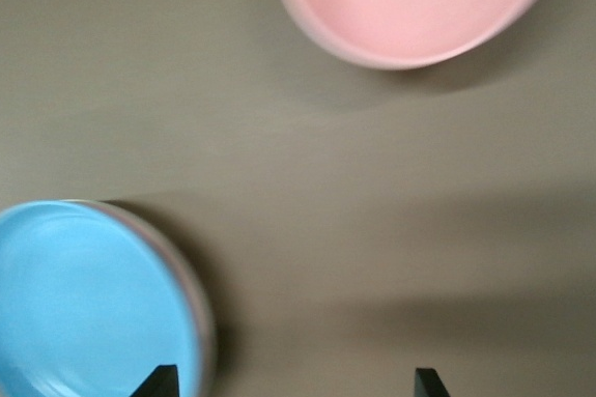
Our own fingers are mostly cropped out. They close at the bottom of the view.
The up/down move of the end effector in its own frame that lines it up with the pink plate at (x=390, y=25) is 6.7 inches up.
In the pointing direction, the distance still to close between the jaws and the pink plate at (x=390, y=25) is 3.4 inches.
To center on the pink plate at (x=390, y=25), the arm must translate right.
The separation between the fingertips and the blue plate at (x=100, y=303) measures 8.7 inches.
